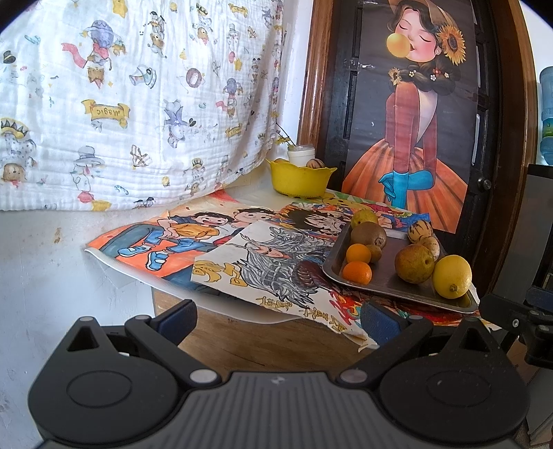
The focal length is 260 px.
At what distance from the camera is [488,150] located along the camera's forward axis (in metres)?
0.830

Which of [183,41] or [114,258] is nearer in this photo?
[114,258]

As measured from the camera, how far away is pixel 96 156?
0.752 ft

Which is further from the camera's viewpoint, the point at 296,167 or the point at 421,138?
the point at 421,138

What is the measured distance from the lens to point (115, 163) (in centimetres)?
25.8

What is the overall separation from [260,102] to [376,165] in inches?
24.17

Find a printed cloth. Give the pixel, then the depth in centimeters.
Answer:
(138, 104), 26.0 centimeters

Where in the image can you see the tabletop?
(242, 338)

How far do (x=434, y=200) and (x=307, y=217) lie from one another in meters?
0.776

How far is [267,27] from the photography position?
46.7 centimetres

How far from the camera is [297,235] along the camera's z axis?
0.420 metres

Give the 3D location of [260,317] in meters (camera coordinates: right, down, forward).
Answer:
(-0.015, 0.064, 0.202)

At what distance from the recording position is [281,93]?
794 mm

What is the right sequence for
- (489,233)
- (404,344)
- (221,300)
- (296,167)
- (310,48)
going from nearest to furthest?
1. (404,344)
2. (221,300)
3. (296,167)
4. (310,48)
5. (489,233)

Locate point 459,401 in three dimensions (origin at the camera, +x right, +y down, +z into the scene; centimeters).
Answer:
(4.2, 3.8, 3.9)

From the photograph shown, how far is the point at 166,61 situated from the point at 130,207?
21.6 centimetres

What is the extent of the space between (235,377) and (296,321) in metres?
0.159

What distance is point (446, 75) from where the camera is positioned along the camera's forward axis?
2.568ft

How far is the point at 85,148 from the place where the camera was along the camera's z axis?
0.212 meters
